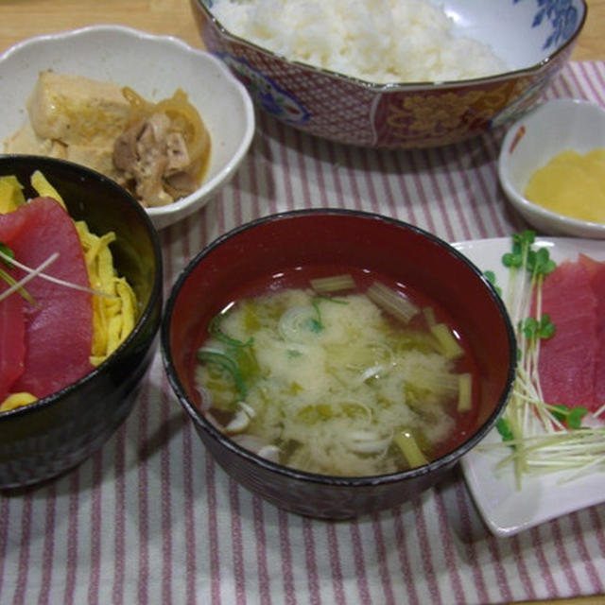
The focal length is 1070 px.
will need to grip the braised chicken piece, how wide is it
Round it. 3 cm
will need to grip the miso soup bowl at (331,251), how wide is it
Round it. 11 cm
Work out how far the red tuna slice on plate at (569,338) is from the braised chicken piece at (154,161). Round it. 17 cm
I'd like the distance from the camera to the miso soup bowl at (331,251). Round it. 37 cm
